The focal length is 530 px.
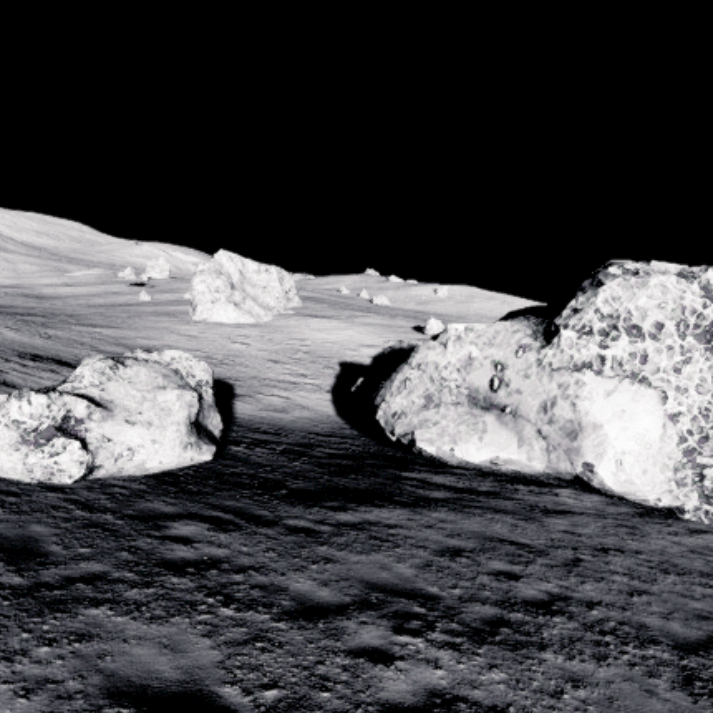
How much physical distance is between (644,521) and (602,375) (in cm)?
426

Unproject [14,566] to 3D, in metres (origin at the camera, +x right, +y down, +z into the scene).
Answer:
(-4.55, 2.81, 6.80)

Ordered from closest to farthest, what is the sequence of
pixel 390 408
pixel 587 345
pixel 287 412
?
pixel 587 345 < pixel 390 408 < pixel 287 412

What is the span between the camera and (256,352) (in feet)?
146

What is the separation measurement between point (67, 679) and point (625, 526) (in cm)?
1352

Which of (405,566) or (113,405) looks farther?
(113,405)

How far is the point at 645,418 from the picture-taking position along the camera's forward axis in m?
14.1

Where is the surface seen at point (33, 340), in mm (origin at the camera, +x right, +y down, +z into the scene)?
(-20322, -798, 33786)

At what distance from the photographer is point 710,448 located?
46.5 ft

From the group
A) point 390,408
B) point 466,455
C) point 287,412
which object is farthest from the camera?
point 287,412

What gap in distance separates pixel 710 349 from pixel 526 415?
515cm

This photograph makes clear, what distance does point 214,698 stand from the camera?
4.89 metres

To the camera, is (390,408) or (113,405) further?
(390,408)

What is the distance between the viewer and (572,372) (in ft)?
51.1

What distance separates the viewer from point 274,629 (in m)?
6.34

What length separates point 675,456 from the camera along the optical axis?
14.3 meters

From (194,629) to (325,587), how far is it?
2252 millimetres

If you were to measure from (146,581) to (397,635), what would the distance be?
3.50m

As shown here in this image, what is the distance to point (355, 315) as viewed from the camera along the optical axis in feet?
216

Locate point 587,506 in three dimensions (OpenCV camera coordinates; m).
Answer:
(6.90, 4.54, 15.41)

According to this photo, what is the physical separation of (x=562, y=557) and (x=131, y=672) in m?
8.76

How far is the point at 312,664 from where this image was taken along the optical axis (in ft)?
18.8

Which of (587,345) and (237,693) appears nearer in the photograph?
(237,693)
